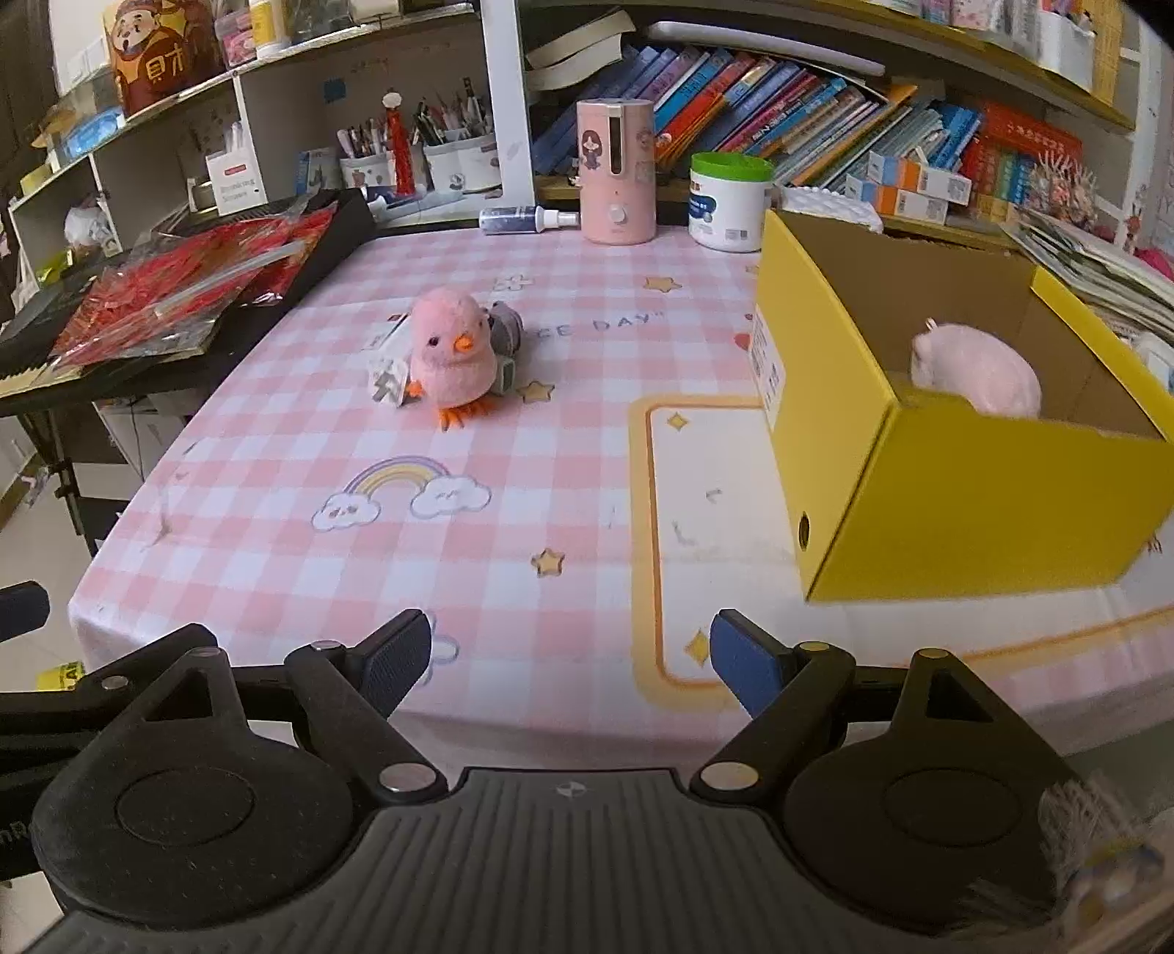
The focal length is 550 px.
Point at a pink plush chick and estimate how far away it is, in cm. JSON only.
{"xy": [454, 365], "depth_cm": 31.8}
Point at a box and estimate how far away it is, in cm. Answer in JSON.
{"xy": [915, 494], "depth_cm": 18.6}
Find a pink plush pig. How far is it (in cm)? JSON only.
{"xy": [960, 359], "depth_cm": 29.2}
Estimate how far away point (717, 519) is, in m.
0.29
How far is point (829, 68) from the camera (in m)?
0.51
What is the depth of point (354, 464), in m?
0.34
